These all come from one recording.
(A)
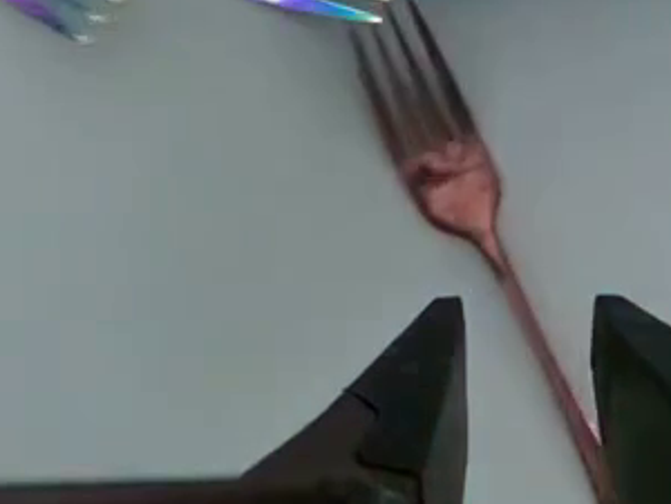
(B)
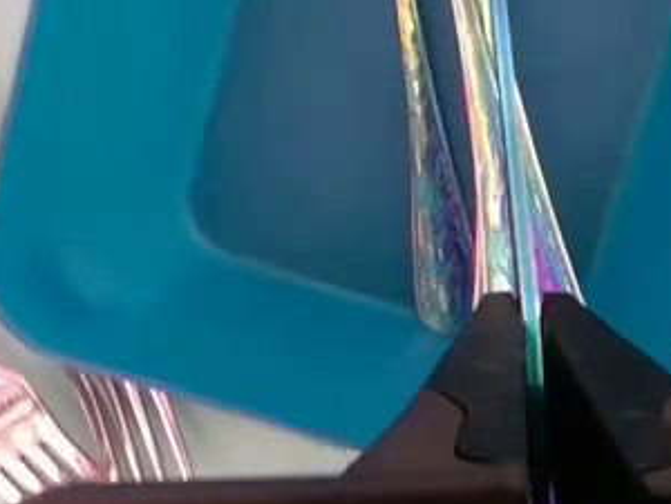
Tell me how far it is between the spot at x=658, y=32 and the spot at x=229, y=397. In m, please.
About 0.132 metres, straight-line.
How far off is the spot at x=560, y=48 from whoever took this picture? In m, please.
I'd estimate 0.175 metres.
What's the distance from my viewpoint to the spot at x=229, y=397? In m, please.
That's 0.140 metres.
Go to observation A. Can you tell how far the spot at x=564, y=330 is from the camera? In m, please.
It's about 0.217 metres away.
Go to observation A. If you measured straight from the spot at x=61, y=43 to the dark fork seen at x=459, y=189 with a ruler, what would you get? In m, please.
Around 0.111 metres.
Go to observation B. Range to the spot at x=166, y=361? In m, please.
Around 0.146 metres.
